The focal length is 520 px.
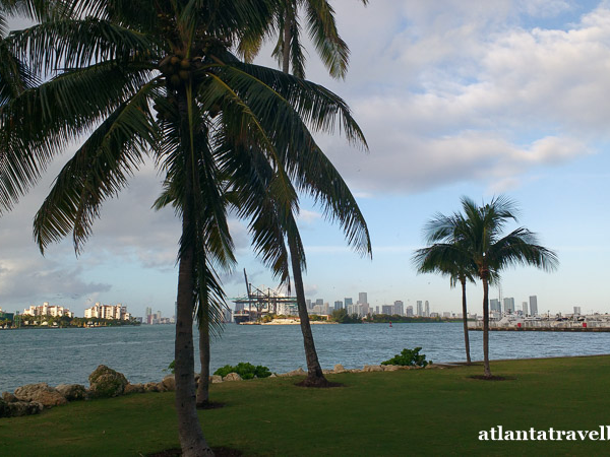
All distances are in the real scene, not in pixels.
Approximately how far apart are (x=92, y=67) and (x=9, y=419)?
23.1 ft

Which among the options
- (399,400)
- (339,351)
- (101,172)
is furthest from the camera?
(339,351)

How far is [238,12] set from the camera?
7.32 metres

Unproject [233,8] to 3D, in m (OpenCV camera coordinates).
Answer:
(-1.03, -3.17, 7.43)

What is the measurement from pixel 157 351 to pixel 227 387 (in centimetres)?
4248

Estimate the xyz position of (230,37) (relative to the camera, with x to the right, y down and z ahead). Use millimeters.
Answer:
(-1176, -3012, 8104)

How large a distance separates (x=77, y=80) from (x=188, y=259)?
2.76 m

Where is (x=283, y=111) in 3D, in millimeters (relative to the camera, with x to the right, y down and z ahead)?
(-298, -1591, 6991)

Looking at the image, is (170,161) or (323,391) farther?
(323,391)

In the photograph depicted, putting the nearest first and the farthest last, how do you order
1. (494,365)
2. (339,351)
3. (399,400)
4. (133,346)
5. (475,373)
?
(399,400), (475,373), (494,365), (339,351), (133,346)

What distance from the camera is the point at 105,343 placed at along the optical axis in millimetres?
73506

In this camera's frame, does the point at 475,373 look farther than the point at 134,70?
Yes

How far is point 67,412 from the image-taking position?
1060cm

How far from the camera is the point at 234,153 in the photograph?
27.8 ft

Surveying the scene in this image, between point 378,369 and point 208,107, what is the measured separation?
15.1 metres

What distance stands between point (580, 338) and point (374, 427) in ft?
244

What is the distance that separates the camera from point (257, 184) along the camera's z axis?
347 inches

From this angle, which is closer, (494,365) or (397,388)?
(397,388)

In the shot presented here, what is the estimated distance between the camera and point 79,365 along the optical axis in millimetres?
38898

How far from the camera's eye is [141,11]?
738cm

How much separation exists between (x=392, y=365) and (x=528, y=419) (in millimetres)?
11548

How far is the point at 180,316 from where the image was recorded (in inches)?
269

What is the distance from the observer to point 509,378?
15.7 m
